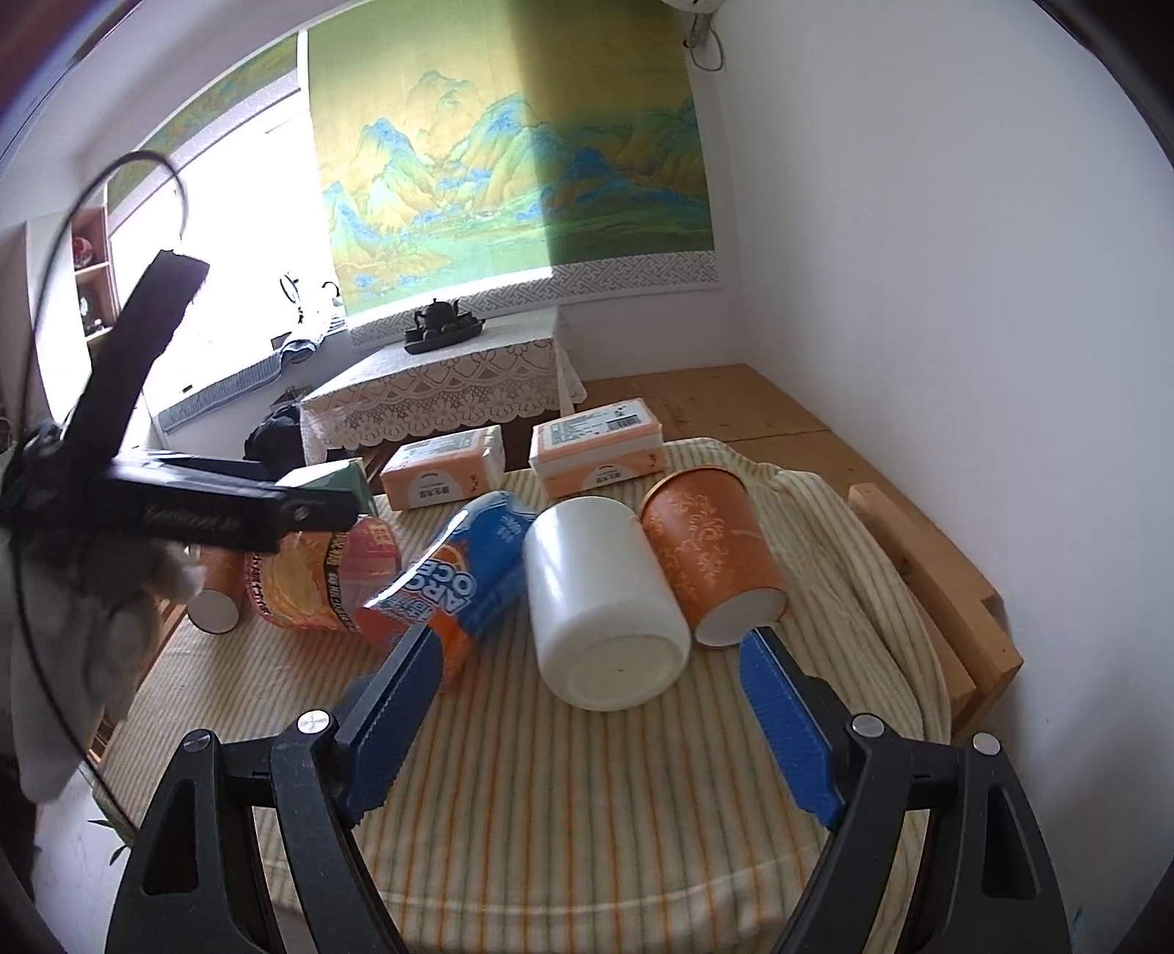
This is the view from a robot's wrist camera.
Q: How far does the white cup at (613, 641) extend at its longest (metres)? Round it. Leave out the unit.
A: 0.12
Q: What's the actual width across the white cup at (613, 641) (metres)? Round it. Leave out the unit.
A: 0.07
Q: When you look at this picture and think about how far things are from the camera, which would you say is nearer, the orange cup at (698, 521) or the white cup at (613, 641)?
A: white cup
